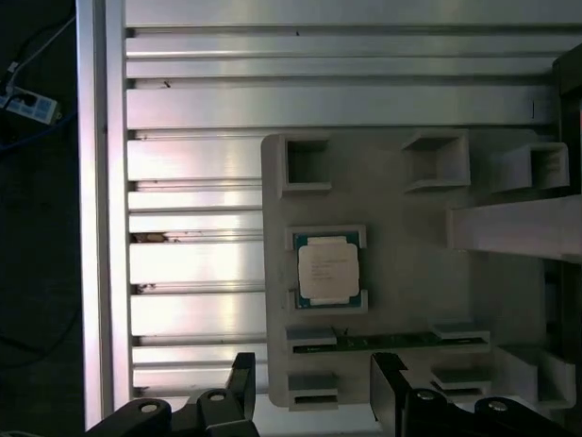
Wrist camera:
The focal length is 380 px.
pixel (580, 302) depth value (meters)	0.277
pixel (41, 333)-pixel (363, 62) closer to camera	pixel (363, 62)
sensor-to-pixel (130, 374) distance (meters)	0.283
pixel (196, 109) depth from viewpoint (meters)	0.289
